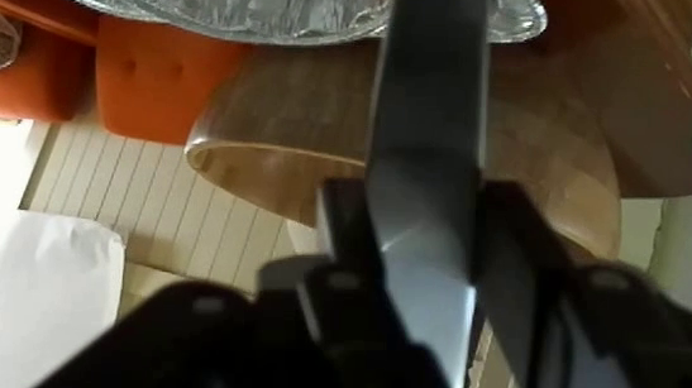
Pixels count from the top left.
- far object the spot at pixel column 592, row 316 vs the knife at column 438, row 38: the knife at column 438, row 38
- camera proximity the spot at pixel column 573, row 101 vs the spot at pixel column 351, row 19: the spot at pixel column 351, row 19
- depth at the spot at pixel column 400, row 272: 17 centimeters
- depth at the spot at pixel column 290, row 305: 13 centimeters
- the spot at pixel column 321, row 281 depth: 13 centimeters
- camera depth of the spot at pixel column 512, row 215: 15 centimeters
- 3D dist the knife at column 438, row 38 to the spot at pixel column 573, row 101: 38 centimeters
